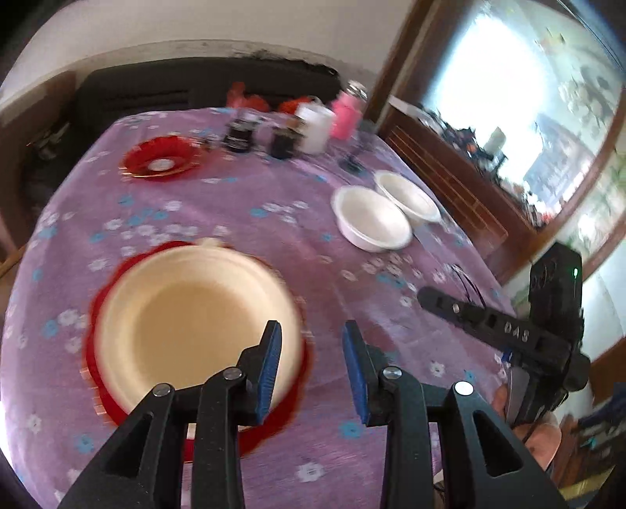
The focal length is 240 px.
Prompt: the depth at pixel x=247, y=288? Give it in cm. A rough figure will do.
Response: around 19 cm

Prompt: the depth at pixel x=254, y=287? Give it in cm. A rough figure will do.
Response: around 19 cm

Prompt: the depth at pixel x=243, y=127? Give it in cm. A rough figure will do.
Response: around 42 cm

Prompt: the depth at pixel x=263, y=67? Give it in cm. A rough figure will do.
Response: around 110 cm

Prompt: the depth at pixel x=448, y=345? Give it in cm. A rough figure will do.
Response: around 30 cm

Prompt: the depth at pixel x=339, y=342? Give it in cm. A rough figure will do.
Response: around 26 cm

